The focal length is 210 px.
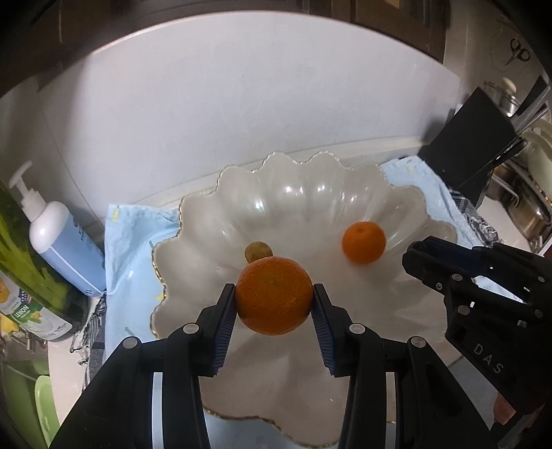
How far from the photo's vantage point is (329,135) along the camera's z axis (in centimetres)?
27.5

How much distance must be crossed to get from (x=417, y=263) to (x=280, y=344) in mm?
127

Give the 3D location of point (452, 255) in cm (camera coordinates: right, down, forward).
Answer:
(12.1, 1.4, 10.6)

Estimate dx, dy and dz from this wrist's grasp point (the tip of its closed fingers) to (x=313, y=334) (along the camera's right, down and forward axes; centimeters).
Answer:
(3.6, 5.4, 4.2)

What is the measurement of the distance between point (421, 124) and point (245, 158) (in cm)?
39.6

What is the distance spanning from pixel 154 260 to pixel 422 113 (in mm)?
518

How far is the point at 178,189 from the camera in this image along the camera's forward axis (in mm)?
235

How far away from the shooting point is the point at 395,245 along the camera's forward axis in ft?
0.705

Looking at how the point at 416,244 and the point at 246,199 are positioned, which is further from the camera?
the point at 246,199

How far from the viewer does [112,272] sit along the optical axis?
0.642 feet

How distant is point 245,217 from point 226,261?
5.7 centimetres

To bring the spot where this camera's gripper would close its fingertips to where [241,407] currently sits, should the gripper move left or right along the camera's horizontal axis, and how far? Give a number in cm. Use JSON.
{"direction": "left", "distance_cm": 1.9}

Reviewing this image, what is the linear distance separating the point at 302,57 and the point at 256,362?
304mm

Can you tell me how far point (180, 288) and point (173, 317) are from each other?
3.0cm

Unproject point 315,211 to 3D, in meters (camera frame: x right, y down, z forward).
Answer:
(0.052, -0.028, 0.255)

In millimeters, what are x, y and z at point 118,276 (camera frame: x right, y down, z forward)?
(-188, 51, 203)

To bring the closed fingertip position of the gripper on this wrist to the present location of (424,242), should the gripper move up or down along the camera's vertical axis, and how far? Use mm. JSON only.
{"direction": "up", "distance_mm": 29}

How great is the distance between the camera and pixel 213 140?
0.699 feet

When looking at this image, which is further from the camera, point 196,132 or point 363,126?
point 363,126

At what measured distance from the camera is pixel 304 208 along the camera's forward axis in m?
0.256

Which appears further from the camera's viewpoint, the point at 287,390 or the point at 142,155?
the point at 142,155

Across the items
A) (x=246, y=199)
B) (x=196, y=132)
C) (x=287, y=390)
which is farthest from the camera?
(x=246, y=199)

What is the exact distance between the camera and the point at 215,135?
210 mm

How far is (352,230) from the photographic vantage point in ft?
0.678

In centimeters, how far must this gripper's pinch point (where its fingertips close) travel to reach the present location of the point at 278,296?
3.3

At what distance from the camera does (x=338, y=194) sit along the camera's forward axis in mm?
252

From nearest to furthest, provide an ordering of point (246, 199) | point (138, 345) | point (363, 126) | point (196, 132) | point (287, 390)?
point (138, 345) < point (287, 390) < point (196, 132) < point (246, 199) < point (363, 126)
